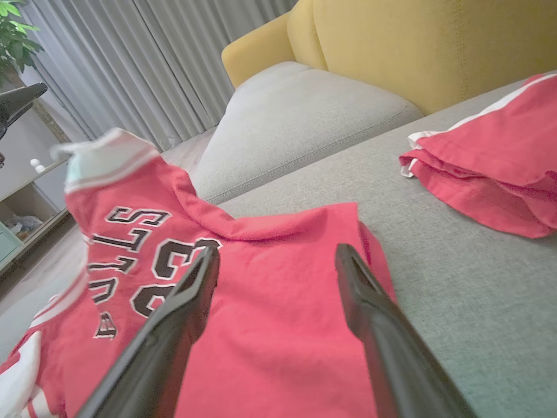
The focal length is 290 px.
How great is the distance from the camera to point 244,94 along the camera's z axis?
1682 millimetres

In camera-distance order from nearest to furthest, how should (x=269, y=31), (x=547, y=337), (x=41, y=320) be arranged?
(x=547, y=337) < (x=41, y=320) < (x=269, y=31)

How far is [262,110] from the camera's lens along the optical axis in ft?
3.228

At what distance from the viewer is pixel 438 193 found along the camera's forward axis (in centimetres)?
23.0

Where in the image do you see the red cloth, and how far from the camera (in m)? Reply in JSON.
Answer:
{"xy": [261, 273], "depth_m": 0.220}

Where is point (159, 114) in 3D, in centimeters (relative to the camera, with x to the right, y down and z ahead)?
(-144.6, -114.5, 355.9)

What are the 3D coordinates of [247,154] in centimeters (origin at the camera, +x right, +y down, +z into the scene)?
(-7.0, -12.1, 65.9)

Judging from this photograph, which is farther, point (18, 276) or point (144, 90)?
point (144, 90)

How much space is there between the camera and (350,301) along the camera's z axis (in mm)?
85

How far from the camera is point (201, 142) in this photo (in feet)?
10.352

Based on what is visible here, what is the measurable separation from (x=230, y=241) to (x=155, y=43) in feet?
12.164

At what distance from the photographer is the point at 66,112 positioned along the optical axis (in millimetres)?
3374

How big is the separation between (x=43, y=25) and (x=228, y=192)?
152.53 inches

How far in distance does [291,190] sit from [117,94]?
383.0 centimetres

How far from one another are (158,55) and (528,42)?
3615 millimetres

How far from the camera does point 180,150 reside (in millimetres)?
3270

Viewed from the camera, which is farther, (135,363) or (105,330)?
(105,330)

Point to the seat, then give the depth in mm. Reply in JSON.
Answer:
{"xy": [474, 255], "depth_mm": 175}

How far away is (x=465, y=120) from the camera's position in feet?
0.853
